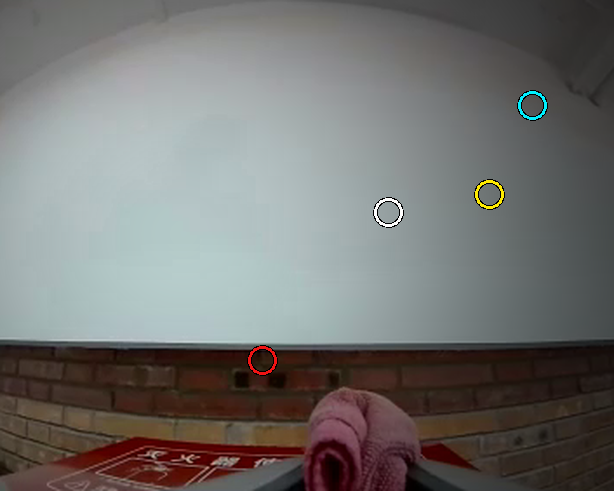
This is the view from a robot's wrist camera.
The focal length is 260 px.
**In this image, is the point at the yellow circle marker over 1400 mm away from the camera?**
no

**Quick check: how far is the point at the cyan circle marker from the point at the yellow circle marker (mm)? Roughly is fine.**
around 705 mm

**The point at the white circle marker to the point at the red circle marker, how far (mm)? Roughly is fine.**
around 407 mm

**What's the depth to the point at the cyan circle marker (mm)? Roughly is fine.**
around 839 mm

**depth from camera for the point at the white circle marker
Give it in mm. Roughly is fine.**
around 536 mm

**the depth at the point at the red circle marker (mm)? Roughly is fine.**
around 525 mm

